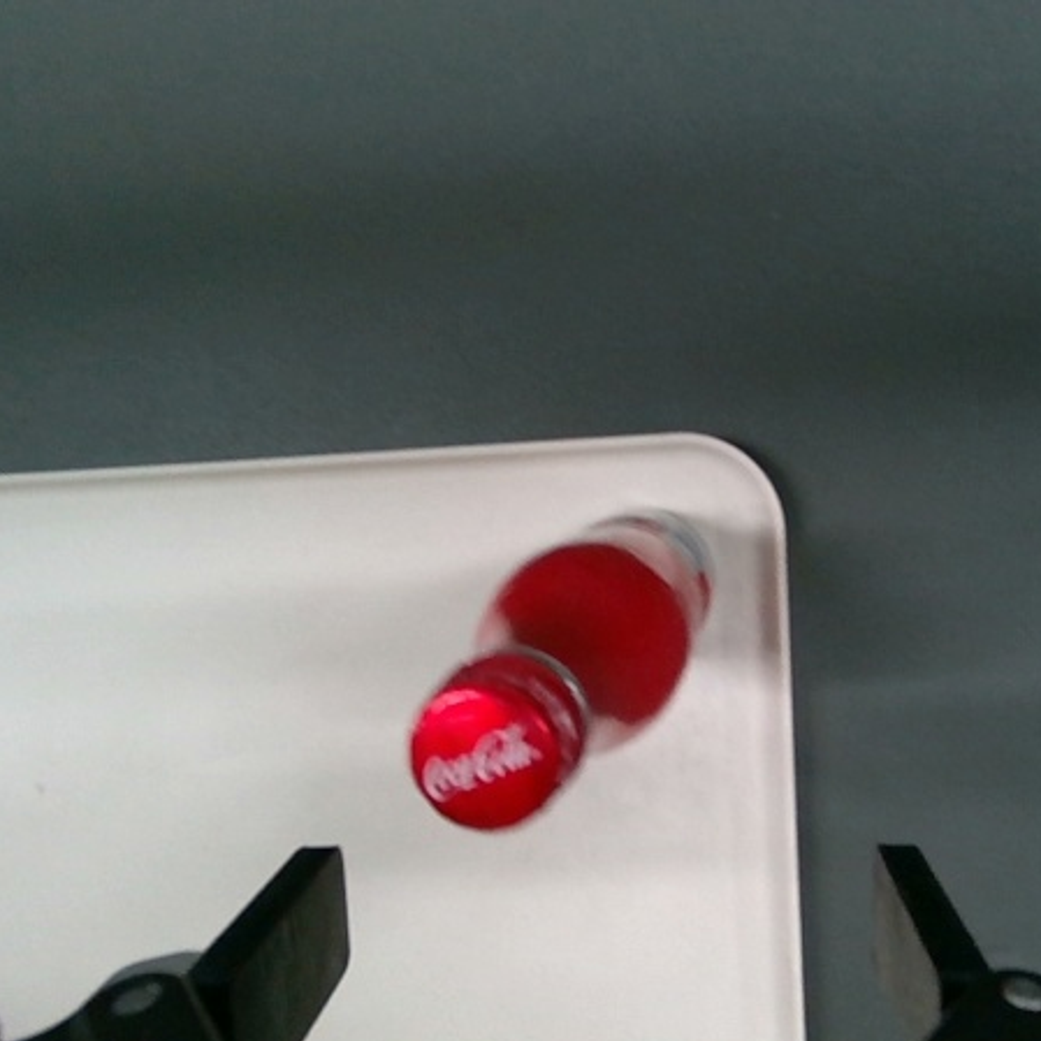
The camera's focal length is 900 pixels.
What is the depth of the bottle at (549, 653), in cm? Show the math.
Actual span ≈ 4.5 cm
Edges: (494, 599), (632, 736)
Span in the image = √((632 − 494)² + (736 − 599)²) = 194 px
Distance from the camera = focal length × actual span ÷ span in the image = 900 × 4.5 ÷ 194 = 20.9 cm
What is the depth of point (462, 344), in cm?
32.2
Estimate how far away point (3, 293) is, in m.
0.34
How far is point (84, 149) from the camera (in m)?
0.33
